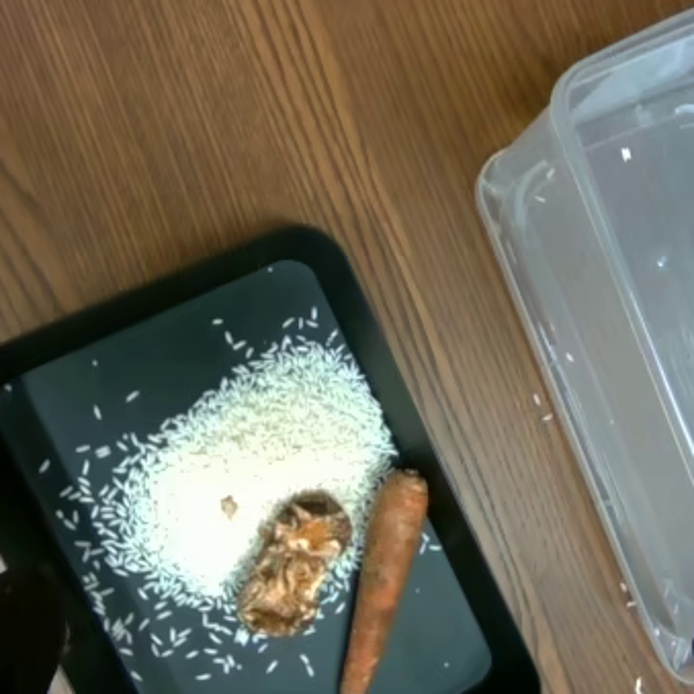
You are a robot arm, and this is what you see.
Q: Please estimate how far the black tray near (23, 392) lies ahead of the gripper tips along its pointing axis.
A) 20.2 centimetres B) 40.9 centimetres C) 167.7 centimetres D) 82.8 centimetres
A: A
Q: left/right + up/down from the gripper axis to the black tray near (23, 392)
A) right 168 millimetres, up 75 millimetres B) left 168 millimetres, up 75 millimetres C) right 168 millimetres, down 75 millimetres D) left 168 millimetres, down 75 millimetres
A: D
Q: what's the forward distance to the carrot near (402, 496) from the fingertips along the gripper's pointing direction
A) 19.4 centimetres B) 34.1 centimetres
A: A
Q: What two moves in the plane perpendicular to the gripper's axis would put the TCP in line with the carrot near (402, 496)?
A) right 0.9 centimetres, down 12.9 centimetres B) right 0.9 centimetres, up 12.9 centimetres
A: A
